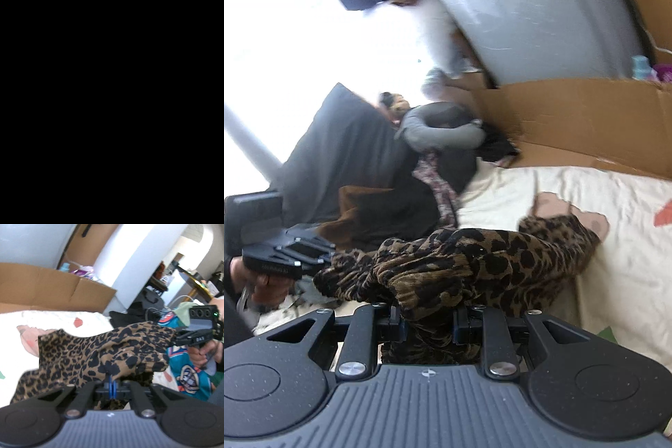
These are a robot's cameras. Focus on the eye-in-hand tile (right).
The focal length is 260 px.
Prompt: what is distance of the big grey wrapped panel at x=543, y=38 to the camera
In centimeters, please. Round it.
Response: 47cm

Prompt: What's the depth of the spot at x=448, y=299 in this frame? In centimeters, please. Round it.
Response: 11cm

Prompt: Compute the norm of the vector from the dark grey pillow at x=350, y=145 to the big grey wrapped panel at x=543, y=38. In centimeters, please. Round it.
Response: 67cm

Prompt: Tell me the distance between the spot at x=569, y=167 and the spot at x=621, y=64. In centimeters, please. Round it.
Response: 31cm

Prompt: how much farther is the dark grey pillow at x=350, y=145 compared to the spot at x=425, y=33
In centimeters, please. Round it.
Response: 15cm

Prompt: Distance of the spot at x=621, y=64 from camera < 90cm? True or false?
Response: true

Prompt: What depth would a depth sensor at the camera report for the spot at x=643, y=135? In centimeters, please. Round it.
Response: 40cm

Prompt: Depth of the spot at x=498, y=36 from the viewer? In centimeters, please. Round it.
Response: 56cm

